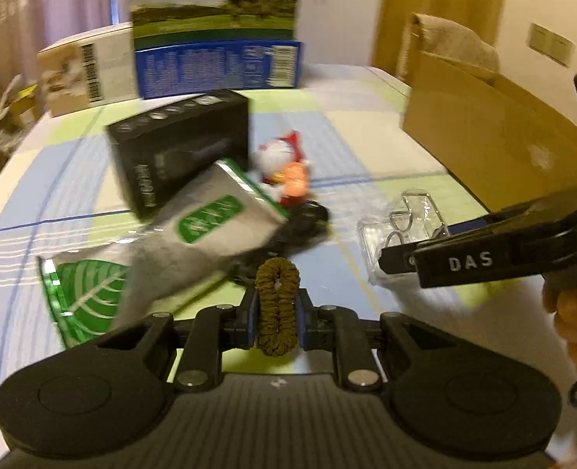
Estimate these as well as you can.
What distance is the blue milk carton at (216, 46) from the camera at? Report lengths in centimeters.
38.6
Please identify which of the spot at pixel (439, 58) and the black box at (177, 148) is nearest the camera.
black box at (177, 148)
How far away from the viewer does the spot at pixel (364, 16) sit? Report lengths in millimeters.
622
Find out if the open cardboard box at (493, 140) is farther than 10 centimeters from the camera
Yes.
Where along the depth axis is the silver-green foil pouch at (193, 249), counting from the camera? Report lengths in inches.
7.1
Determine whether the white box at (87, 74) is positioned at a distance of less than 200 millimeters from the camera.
No.
